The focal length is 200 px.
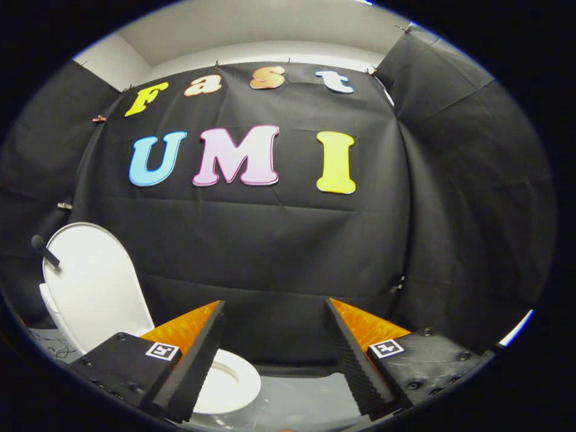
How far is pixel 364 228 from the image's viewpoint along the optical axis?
2.552ft

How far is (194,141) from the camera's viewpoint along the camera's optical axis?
0.821m

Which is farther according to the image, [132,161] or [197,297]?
[132,161]

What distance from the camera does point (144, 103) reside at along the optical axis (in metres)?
0.891

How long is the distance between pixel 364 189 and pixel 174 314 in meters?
1.052

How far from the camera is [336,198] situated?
794mm

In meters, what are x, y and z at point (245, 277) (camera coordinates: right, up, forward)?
(-0.161, -0.271, 0.712)

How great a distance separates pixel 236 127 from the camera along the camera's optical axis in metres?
0.841

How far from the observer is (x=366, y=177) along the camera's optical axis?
0.823m

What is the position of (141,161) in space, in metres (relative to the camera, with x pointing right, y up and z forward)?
(-0.769, 0.344, 0.795)

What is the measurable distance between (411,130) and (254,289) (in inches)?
48.63

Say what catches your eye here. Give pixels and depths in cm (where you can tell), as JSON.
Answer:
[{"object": "black cloth wall", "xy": [272, 252], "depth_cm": 73.6}, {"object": "white toilet seat ring", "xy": [231, 384]}, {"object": "short dark handle", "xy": [45, 251]}, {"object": "grey floor", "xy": [300, 402]}]

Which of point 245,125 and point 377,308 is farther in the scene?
point 245,125

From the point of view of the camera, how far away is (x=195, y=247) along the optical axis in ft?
2.381

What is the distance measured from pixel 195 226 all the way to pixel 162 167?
1.305 ft

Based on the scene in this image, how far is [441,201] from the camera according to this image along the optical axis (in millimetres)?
676

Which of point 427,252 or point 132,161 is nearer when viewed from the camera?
point 427,252

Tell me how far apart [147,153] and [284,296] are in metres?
1.050
